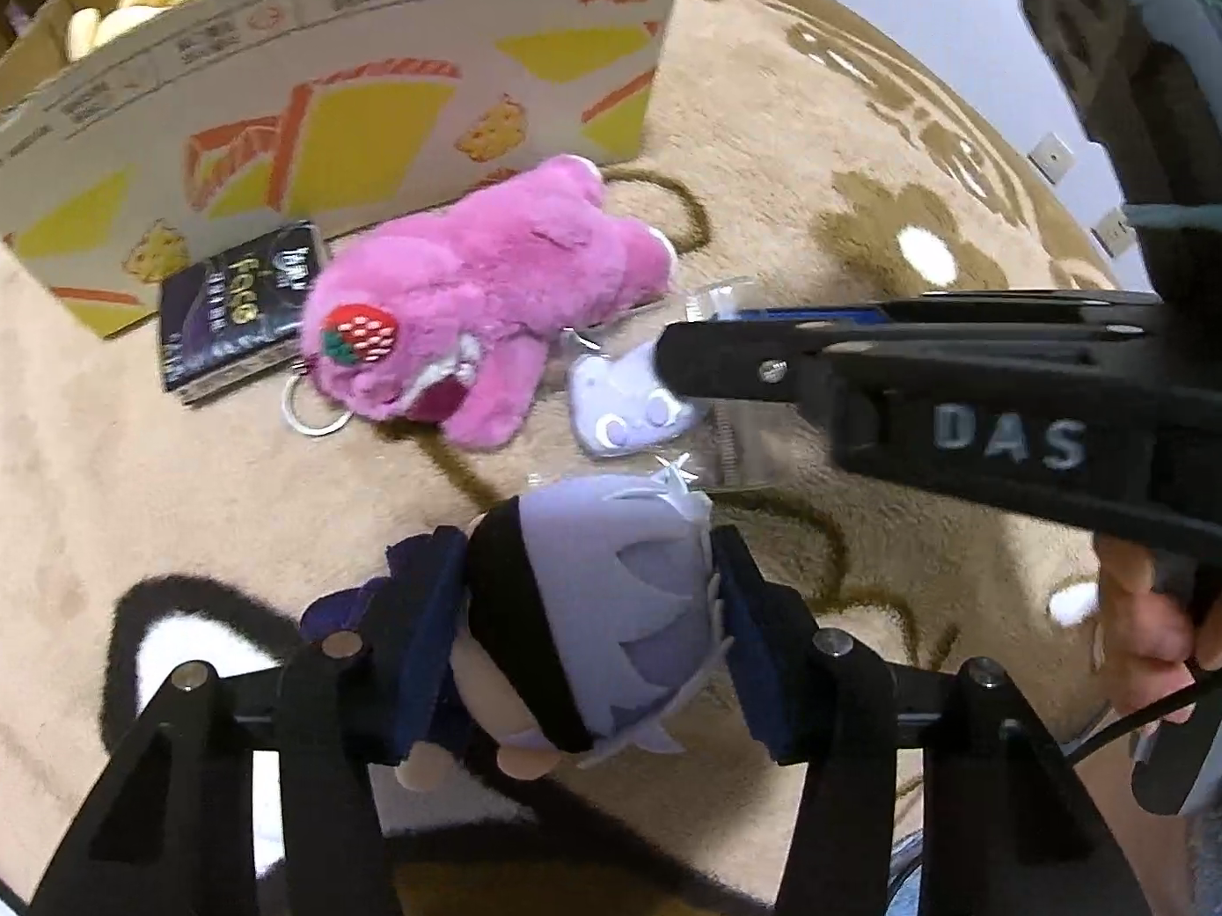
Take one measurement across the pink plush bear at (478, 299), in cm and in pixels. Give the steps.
Actual span ~ 6.3 cm
Opposite edges: (401, 217), (544, 369)
Apparent span = sqrt((544 - 401)**2 + (369 - 217)**2) = 209 px
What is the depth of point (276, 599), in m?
0.135
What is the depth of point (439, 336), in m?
0.137
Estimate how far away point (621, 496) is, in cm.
10.8
